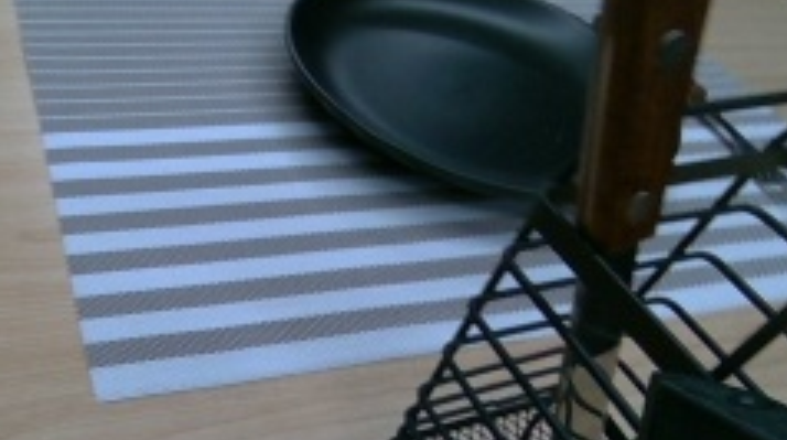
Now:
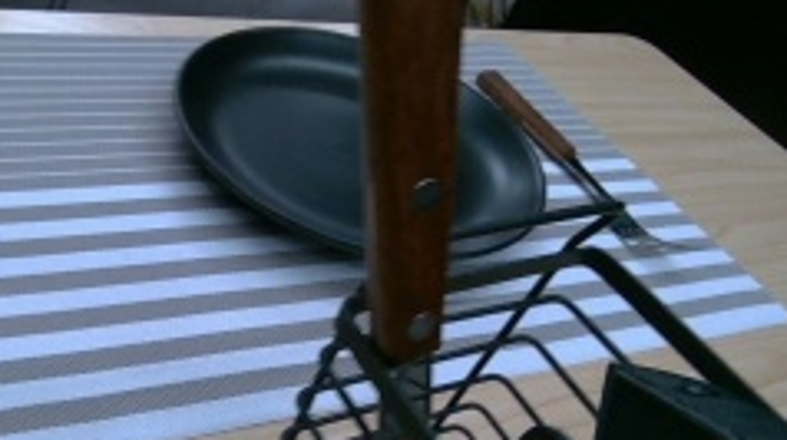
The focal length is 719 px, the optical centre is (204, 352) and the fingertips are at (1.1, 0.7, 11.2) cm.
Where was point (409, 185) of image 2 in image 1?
[656, 36]
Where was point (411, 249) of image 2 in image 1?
[646, 115]
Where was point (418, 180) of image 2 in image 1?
[666, 31]
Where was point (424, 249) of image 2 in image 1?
[659, 117]
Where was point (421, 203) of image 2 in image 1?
[666, 61]
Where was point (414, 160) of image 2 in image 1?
[669, 4]
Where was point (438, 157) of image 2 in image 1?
[694, 2]
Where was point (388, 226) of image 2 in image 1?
[624, 86]
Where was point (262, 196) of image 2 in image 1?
[383, 134]
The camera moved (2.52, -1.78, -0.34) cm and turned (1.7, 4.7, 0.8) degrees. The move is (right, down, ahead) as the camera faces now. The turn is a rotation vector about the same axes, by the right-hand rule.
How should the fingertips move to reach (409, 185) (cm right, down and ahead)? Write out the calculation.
In image 1: (656, 36)
Lens distortion: small
Corrected for the turn = (656, 36) rotated by (-1.7, -4.7, -0.8) degrees = (569, 69)
Disparity in x = 569 - 409 = 160 px
Pixels from centre = 569 - 204 = 365 px
Depth = (focal length · move right - pixels from centre · move ahead) / disparity = (719 · 2.52 - 365 · (-0.34)) / 160 = (1811.88 - (-124.1)) / 160 = 1935.98 / 160 = 12.1 cm
Right of the camera = (x - centre x) · depth / focal length = (409 - 204) · 12.1 / 719 = 3.4 cm
Down from the camera = (y - centre y) · depth / focal length = (185 - 352) · 12.1 / 719 = -2.8 cm
From the fingertips = (right, down, depth) - fingertips = (3.4, -2.8, 12.1) - (1.1, 0.7, 11.2) = (2.3, -3.5, 0.9) cm
Between the fingers? no
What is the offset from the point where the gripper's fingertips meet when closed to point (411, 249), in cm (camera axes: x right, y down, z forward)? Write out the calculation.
In image 1: (646, 115)
Lens distortion: small
Corrected for the turn = (646, 115) rotated by (-1.7, -4.7, -0.8) degrees = (562, 143)
Disparity in x = 562 - 411 = 151 px
Pixels from centre = 562 - 204 = 358 px
Depth = (focal length · move right - pixels from centre · move ahead) / disparity = (719 · 2.52 - 358 · (-0.34)) / 151 = (1811.88 - (-121.72)) / 151 = 1933.6 / 151 = 12.8 cm
Right of the camera = (x - centre x) · depth / focal length = (411 - 204) · 12.8 / 719 = 3.7 cm
Down from the camera = (y - centre y) · depth / focal length = (249 - 352) · 12.8 / 719 = -1.8 cm
From the fingertips = (right, down, depth) - fingertips = (3.7, -1.8, 12.8) - (1.1, 0.7, 11.2) = (2.6, -2.5, 1.6) cm
Between the fingers? no
